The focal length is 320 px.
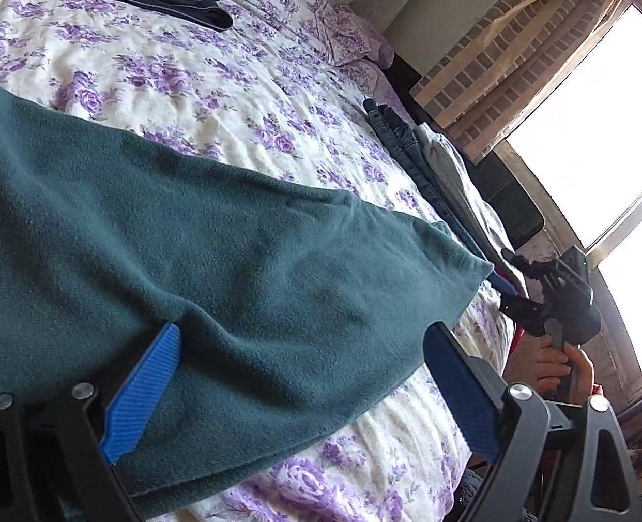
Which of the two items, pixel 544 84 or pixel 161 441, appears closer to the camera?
pixel 161 441

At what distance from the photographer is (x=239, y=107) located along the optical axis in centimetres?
23.7

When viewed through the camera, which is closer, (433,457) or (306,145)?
(433,457)

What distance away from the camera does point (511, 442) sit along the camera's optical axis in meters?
0.054

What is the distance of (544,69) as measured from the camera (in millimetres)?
621

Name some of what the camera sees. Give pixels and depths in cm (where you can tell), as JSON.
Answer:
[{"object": "bright window", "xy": [614, 107]}, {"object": "purple-flowered bedspread", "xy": [221, 87], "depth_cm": 24.1}]

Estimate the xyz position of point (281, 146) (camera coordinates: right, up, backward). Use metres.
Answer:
(-0.032, 0.094, -0.249)

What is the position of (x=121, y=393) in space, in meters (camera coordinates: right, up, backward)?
(-0.050, -0.035, -0.065)

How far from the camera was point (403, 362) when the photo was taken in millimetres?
172

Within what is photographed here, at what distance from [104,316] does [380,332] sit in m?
0.140

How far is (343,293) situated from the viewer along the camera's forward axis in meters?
0.177

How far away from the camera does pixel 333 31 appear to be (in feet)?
2.353

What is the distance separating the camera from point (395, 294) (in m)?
0.215

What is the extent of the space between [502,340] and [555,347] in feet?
0.253

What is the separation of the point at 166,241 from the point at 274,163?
4.95 inches

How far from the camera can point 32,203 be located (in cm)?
7.5

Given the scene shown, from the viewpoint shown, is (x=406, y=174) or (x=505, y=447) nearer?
(x=505, y=447)

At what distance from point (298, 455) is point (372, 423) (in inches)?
1.77
